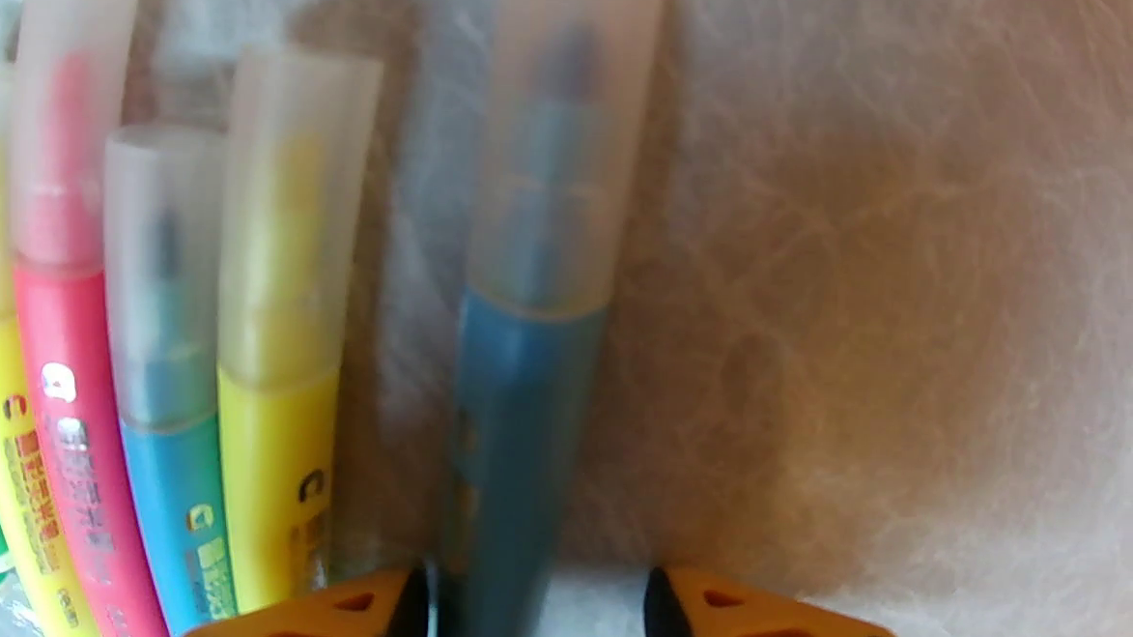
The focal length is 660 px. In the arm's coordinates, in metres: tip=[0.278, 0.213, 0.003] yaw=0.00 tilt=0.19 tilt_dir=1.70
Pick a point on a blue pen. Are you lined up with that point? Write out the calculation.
Blue pen: pixel (164, 171)
Going straight down, the gripper lands at: (533, 576)
Gap right in the image ≈ -0.041 m
Gap up in the image ≈ 0.063 m
Image right, in the arm's axes = (cos(yaw), sin(yaw)) = (cos(0.00), sin(0.00)) = (1.000, 0.000)
Image up, in the arm's axes = (-sin(yaw), cos(yaw)) = (0.000, 1.000)
Move = gap right × image right + gap up × image up = -0.041 × (1.000, 0.000) + 0.063 × (0.000, 1.000) = (-0.041, 0.063) m
Goal = tip + move = (0.278, 0.213) + (-0.041, 0.063) = (0.237, 0.276) m
Length of the move = √((-0.041)² + 0.063²) = 0.075 m
Lined up (within 0.02 m)? 0.075 ≥ 0.02, so no
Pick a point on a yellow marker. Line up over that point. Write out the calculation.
Yellow marker: pixel (302, 109)
Going straight down, the gripper lands at: (533, 576)
Gap right in the image ≈ -0.024 m
Gap up in the image ≈ 0.069 m
Image right, in the arm's axes = (cos(yaw), sin(yaw)) = (cos(0.00), sin(0.00)) = (1.000, 0.000)
Image up, in the arm's axes = (-sin(yaw), cos(yaw)) = (0.000, 1.000)
Move = gap right × image right + gap up × image up = -0.024 × (1.000, 0.000) + 0.069 × (0.000, 1.000) = (-0.024, 0.069) m
Goal = tip + move = (0.278, 0.213) + (-0.024, 0.069) = (0.254, 0.282) m
Length of the move = √((-0.024)² + 0.069²) = 0.073 m
Lined up before the move (within 0.02 m)? 0.073 ≥ 0.02, so no
